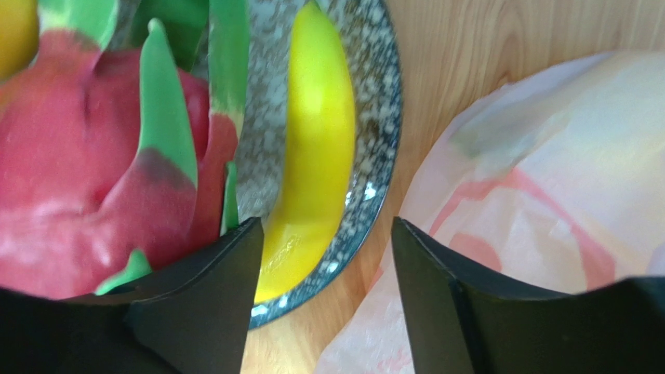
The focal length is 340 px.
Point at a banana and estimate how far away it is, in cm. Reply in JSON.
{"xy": [316, 148], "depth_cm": 13.8}
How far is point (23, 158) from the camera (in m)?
0.101
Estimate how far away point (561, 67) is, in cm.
18.8
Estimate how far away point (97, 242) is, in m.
0.098
